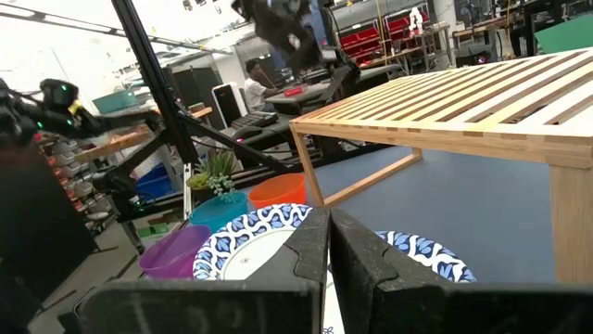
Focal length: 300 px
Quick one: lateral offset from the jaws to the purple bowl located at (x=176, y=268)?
20.9 cm left.
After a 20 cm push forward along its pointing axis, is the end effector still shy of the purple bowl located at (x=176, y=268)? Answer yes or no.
Yes
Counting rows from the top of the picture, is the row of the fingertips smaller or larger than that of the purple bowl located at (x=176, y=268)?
Smaller.
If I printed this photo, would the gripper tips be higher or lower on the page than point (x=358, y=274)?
Higher.
